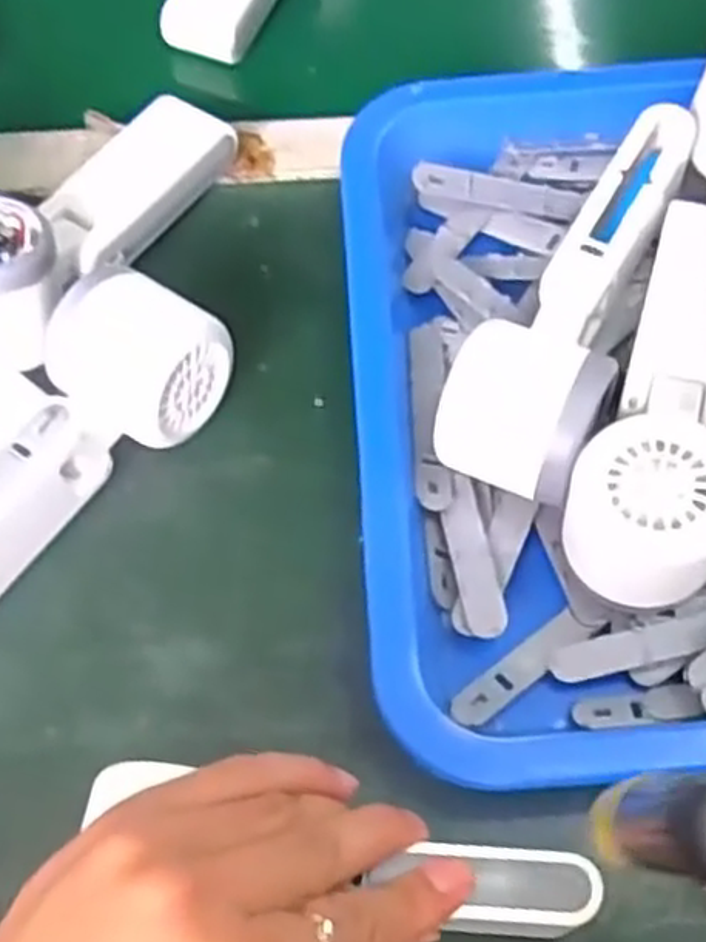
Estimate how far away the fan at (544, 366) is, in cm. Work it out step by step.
Edge pixels: (656, 104), (494, 489)
Actual size ≈ 16.6 cm
Size in pixels = √((656 - 494)² + (489 - 104)²) = 418 px
Focal length ≈ 1000 px
Distance = focal length × actual size / size in pixels = 1000 × 16.6 / 418 = 39.7 cm
